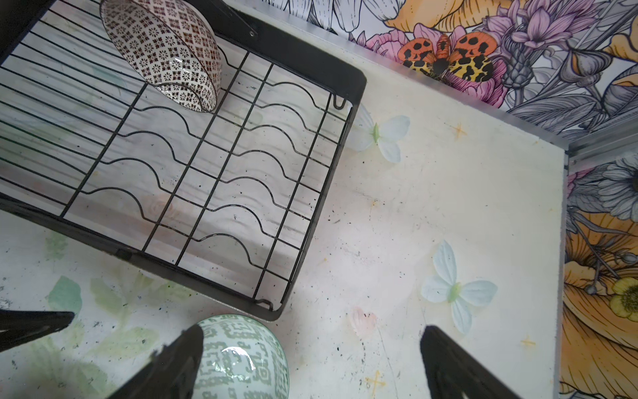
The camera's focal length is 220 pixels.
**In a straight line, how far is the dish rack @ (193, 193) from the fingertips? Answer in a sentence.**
The Euclidean distance from the gripper fingertips to the dish rack @ (193, 193) is 241 millimetres.

